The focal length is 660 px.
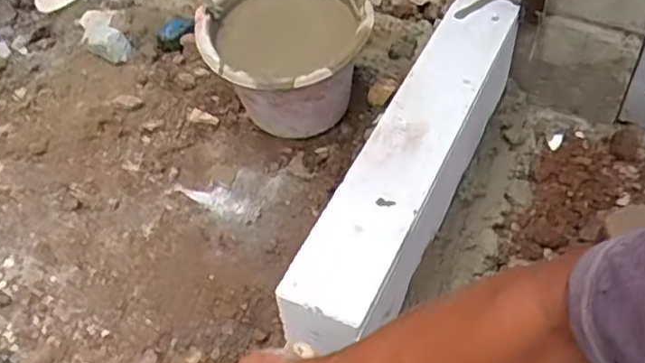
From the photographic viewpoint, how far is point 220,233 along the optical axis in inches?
40.88

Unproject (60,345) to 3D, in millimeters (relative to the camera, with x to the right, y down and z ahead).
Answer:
(-349, 219, 902)

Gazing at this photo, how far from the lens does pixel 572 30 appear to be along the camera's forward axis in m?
1.037

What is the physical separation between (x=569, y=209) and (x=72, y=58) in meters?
1.047

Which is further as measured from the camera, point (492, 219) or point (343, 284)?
point (492, 219)

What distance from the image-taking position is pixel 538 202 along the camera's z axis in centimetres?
105.9

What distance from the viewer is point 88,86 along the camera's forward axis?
4.393 ft

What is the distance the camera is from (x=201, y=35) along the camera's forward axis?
1095 mm

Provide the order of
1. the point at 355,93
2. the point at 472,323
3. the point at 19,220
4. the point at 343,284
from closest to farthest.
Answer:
the point at 472,323
the point at 343,284
the point at 19,220
the point at 355,93

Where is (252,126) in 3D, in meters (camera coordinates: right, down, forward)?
(-0.129, -0.101, 1.224)

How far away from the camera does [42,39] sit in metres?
1.465

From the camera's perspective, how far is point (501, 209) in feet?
3.411

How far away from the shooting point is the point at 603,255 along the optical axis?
0.358 m

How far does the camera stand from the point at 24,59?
1434 mm

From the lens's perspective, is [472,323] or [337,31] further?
[337,31]

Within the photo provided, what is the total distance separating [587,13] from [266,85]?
1.667ft

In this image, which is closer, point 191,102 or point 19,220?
point 19,220

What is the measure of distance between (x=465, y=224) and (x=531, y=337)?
1.932 feet

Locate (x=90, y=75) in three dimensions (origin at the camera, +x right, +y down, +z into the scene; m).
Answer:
(-0.476, -0.219, 1.378)

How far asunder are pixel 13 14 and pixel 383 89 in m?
0.910

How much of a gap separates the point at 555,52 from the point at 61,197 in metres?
0.831

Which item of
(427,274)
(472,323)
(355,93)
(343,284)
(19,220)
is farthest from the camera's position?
(355,93)

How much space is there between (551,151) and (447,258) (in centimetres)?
32.0
